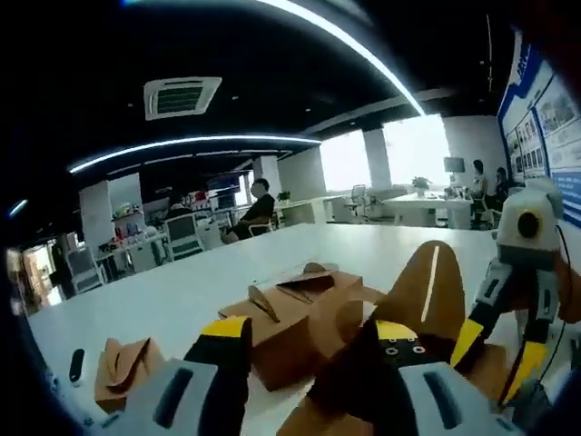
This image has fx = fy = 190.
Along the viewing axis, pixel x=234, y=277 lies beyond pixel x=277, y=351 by 37.0 cm.
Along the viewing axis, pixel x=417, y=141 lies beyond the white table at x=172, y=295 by 292.8 cm.
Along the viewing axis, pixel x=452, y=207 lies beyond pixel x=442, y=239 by 105.2 cm.
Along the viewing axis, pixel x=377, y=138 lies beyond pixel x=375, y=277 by 354.2 cm.
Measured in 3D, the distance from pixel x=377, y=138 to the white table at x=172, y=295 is 479.2 cm.
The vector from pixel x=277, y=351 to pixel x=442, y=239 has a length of 67.2 cm.
